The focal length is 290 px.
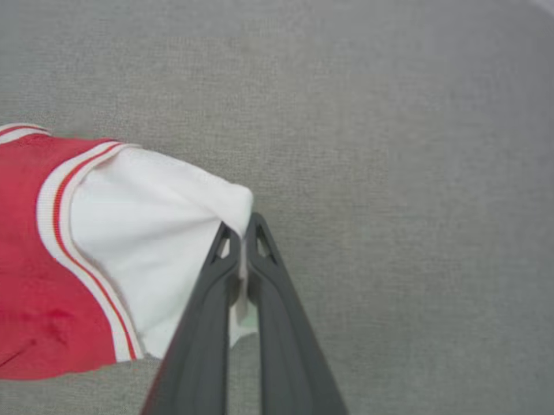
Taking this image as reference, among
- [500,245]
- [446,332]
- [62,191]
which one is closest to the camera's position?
[62,191]

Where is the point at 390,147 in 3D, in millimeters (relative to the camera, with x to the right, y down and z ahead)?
(86, -46, 228)

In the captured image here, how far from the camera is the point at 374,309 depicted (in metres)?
0.196

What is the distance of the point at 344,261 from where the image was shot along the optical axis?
200 mm

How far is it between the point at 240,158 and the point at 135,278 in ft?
0.361

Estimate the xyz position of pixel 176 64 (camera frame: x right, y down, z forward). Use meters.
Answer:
(-0.083, -0.120, 0.225)

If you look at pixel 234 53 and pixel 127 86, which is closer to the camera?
pixel 127 86

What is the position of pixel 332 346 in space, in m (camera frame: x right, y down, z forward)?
(0.035, 0.090, 0.188)

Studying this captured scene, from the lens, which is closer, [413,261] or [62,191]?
[62,191]

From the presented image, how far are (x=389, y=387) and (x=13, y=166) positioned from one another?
0.888 ft

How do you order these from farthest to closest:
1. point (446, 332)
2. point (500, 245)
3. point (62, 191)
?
point (500, 245) > point (446, 332) > point (62, 191)

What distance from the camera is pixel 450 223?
0.717 ft

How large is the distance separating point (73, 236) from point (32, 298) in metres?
0.066

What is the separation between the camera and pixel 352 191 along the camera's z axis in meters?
0.214

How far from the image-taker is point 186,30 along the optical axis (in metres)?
0.237

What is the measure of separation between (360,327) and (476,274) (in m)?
0.092

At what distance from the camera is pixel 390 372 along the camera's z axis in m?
0.190

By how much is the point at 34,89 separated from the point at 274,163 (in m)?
0.208

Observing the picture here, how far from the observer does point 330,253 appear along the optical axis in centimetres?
20.0

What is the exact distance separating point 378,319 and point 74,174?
0.204 metres

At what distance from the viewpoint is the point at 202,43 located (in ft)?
0.769

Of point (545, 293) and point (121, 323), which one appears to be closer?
point (121, 323)

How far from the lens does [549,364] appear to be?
0.202 metres
